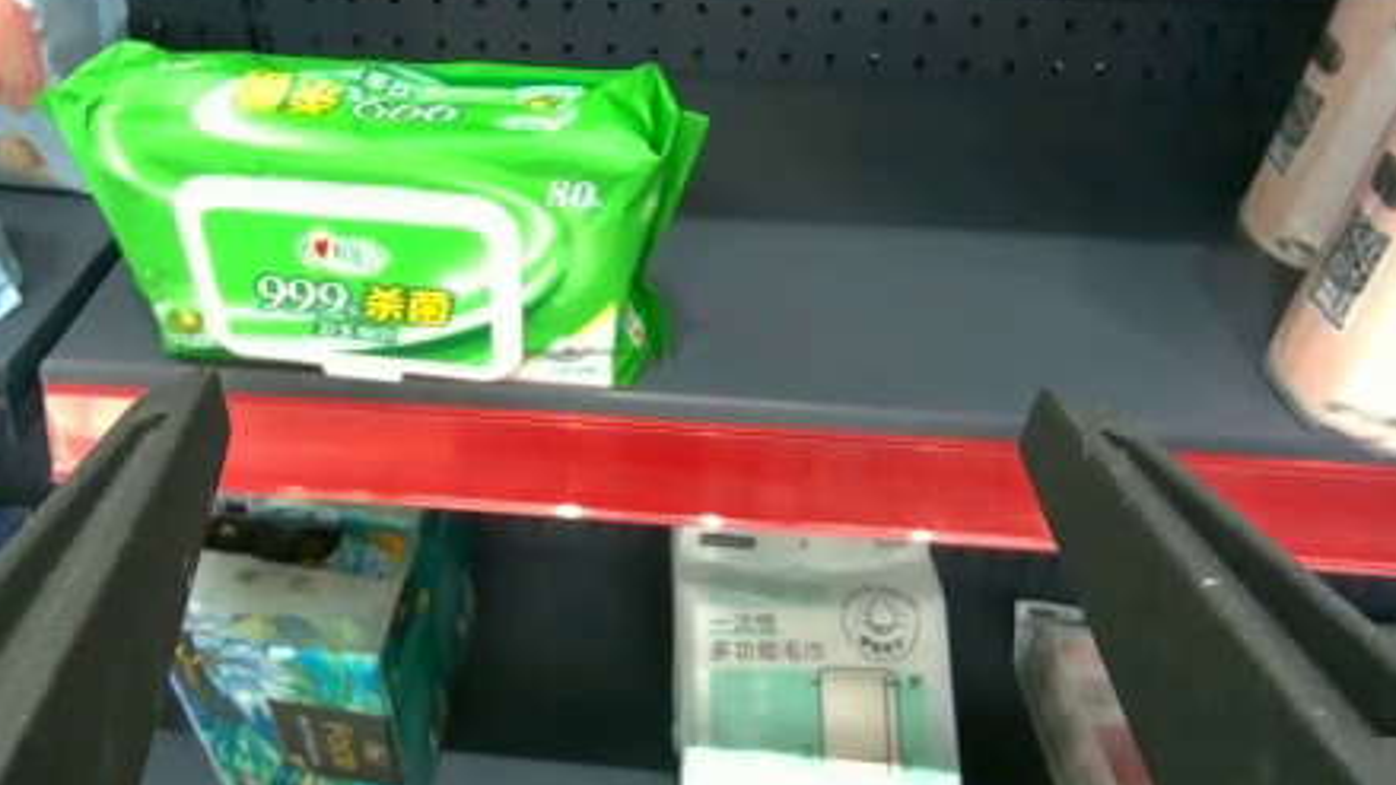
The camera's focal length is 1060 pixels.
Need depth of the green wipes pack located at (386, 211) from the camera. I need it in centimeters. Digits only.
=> 32.9
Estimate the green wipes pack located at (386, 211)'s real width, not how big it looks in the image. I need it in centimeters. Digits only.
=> 10.4
